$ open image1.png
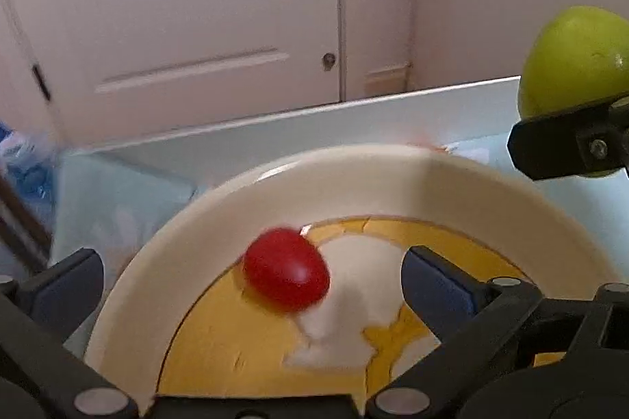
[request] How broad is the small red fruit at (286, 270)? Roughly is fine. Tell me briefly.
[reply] roughly 3cm
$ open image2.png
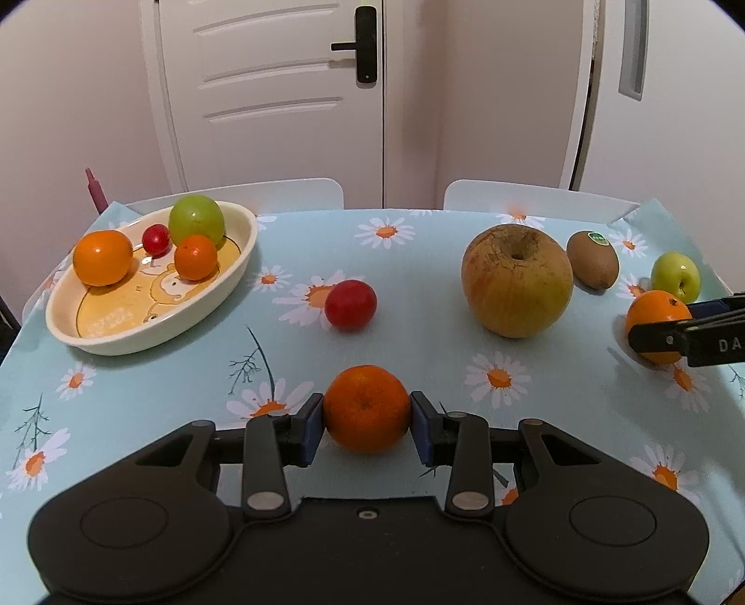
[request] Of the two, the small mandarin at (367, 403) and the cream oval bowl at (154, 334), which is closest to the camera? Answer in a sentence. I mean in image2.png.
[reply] I'd say the small mandarin.
